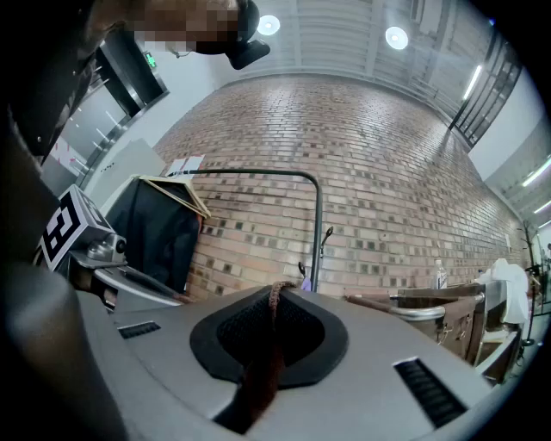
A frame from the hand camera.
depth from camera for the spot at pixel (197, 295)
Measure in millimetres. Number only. 597
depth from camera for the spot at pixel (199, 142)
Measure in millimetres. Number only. 1155
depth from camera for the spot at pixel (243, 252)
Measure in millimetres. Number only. 664
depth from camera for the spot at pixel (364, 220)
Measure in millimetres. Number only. 647
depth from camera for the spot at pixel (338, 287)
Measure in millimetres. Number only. 543
